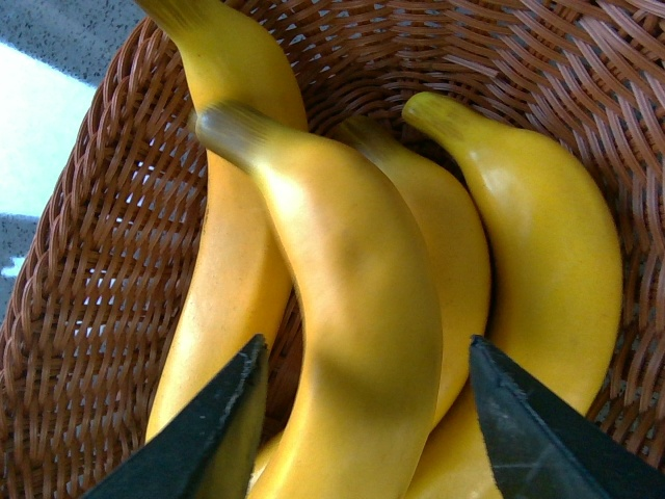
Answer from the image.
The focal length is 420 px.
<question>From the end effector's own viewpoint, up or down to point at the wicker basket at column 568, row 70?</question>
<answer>up</answer>
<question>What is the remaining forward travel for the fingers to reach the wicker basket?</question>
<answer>74 mm</answer>
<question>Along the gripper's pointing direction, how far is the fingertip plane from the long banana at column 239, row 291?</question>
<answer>42 mm</answer>
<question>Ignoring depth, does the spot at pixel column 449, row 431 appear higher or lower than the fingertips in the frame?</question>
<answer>lower</answer>
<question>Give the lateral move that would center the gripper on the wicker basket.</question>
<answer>right: 71 mm</answer>
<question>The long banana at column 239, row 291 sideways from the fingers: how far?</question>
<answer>left: 40 mm</answer>
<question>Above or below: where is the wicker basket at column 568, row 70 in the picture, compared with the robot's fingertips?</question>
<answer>above</answer>
